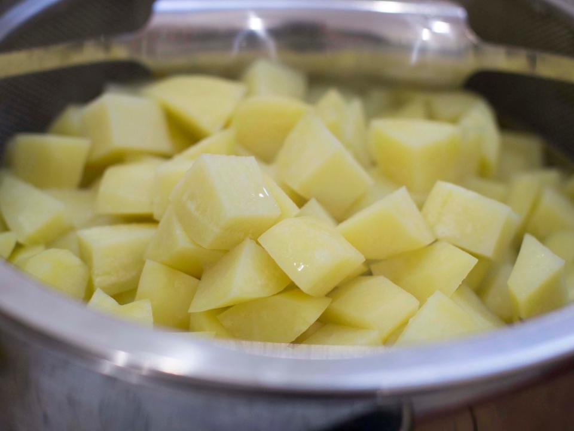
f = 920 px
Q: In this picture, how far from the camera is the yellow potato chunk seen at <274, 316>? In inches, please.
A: Approx. 11.4in
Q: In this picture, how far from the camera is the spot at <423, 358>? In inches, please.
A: Approx. 9.2in
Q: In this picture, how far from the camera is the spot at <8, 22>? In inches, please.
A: Approx. 14.4in
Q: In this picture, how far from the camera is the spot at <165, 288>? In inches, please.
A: Approx. 11.9in
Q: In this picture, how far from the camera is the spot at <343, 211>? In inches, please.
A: Approx. 13.4in
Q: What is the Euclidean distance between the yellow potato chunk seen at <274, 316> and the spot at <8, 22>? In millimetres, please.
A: Approx. 169mm
